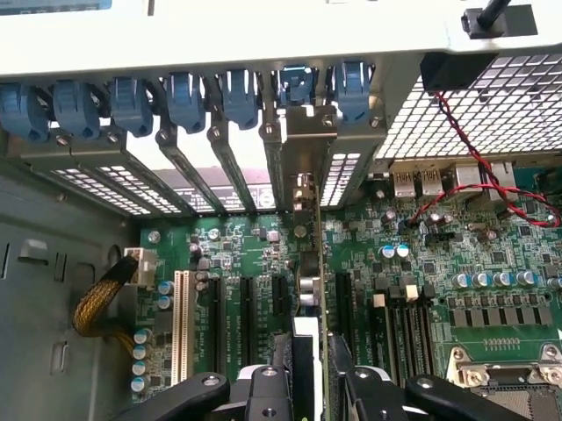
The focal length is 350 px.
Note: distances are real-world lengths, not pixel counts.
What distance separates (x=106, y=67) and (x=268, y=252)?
15.8 cm

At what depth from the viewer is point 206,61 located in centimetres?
9.4

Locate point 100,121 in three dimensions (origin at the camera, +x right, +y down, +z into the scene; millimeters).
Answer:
(-70, -36, 134)

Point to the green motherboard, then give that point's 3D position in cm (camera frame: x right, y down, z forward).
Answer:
(413,262), at (8.7, 3.2, 22.7)

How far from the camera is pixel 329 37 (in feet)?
0.308

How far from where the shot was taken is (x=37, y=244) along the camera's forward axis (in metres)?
0.153

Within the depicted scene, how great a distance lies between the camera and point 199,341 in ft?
0.720

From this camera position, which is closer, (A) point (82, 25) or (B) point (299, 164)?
(A) point (82, 25)

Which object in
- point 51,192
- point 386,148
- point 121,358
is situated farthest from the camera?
point 121,358

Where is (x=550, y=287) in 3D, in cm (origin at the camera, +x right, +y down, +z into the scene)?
(17.3, 4.7, 21.9)

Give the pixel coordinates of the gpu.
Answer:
(308,293)

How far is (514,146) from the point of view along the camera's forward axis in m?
0.196

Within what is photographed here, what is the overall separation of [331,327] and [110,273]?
5.23 inches

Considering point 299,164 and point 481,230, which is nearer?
point 299,164

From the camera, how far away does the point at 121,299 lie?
218mm

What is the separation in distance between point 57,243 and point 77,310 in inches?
1.35

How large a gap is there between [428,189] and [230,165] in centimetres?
13.6

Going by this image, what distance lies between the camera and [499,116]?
162mm

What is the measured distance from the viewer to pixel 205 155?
0.148 m
